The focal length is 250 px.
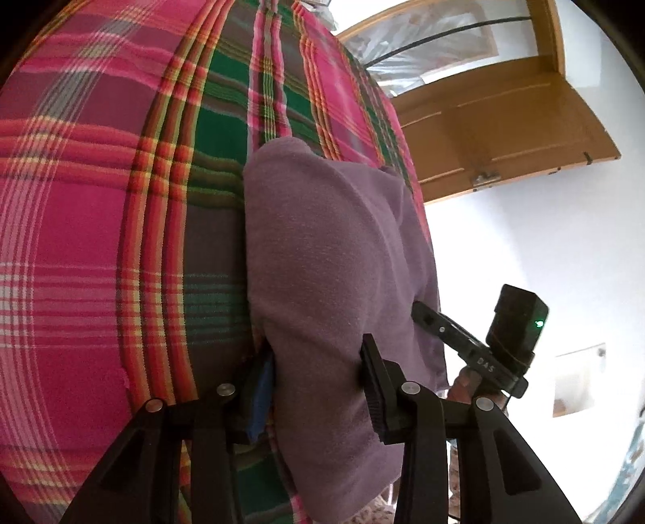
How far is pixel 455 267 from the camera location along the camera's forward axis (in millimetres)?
1442

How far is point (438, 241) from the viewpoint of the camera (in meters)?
1.53

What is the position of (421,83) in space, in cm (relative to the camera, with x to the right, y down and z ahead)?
(80.5, -155.8, 142.5)

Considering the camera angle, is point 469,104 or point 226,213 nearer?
point 226,213

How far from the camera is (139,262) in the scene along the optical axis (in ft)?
0.29

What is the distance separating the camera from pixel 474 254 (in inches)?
53.42

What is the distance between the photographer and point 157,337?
8.8 cm

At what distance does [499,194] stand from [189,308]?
174.8cm

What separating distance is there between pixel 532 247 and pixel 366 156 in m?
1.45

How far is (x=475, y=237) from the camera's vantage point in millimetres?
1354

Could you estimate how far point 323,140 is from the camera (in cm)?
23.5

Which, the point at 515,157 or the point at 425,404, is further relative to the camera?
the point at 515,157

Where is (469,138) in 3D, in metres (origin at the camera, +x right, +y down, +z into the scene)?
(0.939, -0.876, 1.183)

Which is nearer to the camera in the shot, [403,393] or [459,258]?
[403,393]

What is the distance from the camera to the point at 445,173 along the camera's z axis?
1286 mm

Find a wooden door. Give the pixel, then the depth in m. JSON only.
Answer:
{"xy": [504, 133], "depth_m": 1.016}

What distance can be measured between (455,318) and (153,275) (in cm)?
164.8

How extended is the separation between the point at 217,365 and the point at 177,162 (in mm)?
108
